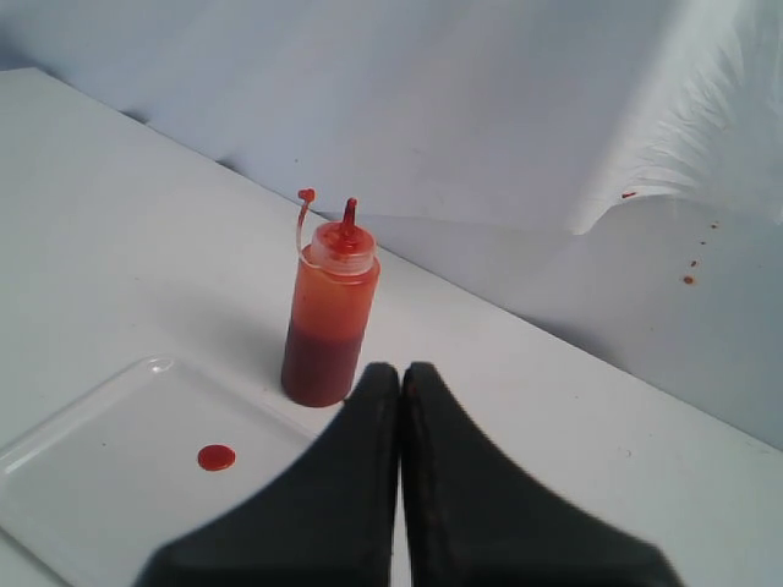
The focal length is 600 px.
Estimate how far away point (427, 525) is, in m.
0.066
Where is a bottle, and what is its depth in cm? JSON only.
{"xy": [338, 274], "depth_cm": 48.5}
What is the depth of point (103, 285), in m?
0.643
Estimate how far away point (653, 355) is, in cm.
69.6
